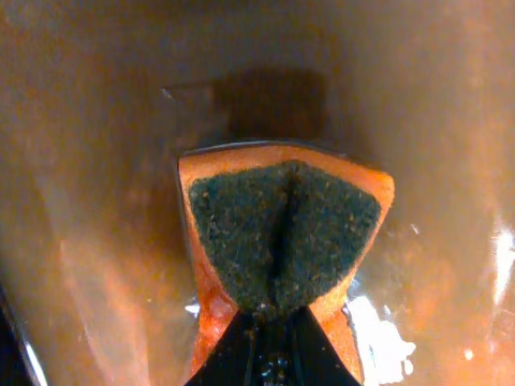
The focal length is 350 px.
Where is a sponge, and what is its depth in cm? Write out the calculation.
Pixel: (285, 220)
Edges: (208, 257), (380, 206)
Size in the image = sqrt((380 - 208)^2 + (257 - 206)^2) = 179 px
Physical size ≈ 4.1 cm
Distance from the camera = focal length * physical size / size in the image = 350 * 4.1 / 179 = 8.0 cm
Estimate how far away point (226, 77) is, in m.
0.097
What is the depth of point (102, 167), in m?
0.101
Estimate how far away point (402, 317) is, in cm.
11.6
